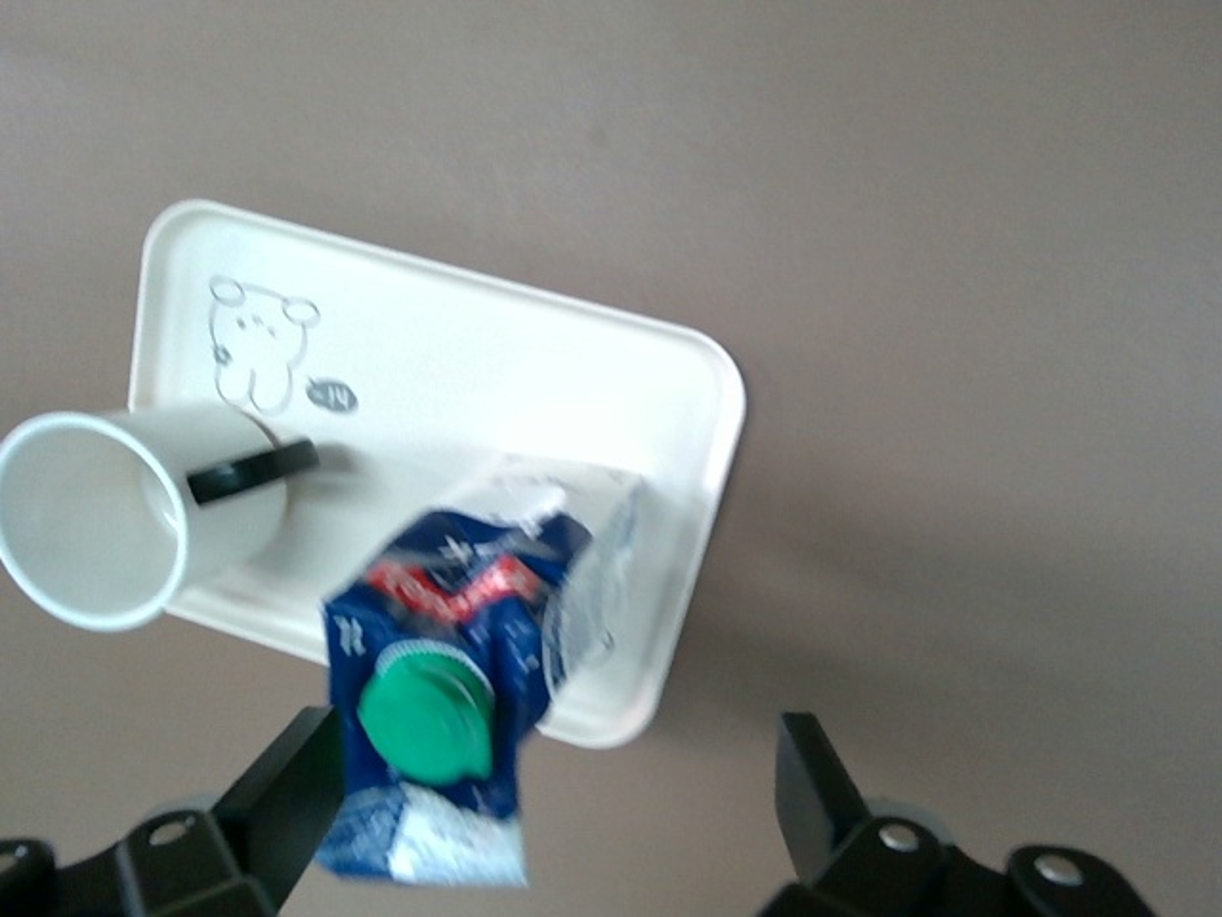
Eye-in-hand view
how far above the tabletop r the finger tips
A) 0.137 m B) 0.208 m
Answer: B
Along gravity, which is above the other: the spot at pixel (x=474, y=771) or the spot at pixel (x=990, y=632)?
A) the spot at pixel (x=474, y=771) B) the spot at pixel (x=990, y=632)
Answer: A
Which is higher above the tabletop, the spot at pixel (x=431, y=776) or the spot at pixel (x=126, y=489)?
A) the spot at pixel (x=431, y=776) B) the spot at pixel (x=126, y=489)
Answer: A
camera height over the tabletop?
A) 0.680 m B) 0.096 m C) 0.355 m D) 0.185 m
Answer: C
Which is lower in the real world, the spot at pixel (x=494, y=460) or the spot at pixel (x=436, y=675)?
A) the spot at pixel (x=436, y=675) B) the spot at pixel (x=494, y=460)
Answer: B
